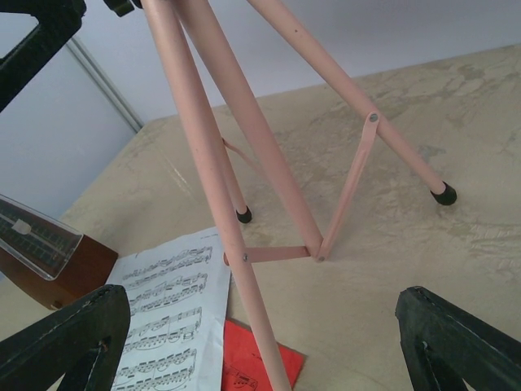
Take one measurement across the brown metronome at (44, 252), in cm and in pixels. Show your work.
Physical size ≈ 10.2 cm
Endpoints: (25, 291), (60, 223)
Size in pixels = √((60 - 25)² + (291 - 223)²) = 76 px
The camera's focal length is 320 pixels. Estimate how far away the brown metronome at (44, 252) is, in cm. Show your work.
Distance from the camera = focal length × physical size / size in pixels = 320 × 10.2 / 76 = 42.9 cm
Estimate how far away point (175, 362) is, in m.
0.324
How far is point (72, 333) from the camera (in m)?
0.070
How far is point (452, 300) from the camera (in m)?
0.264
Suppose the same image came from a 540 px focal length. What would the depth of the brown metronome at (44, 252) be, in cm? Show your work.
Distance from the camera = focal length × physical size / size in pixels = 540 × 10.2 / 76 = 72.5 cm
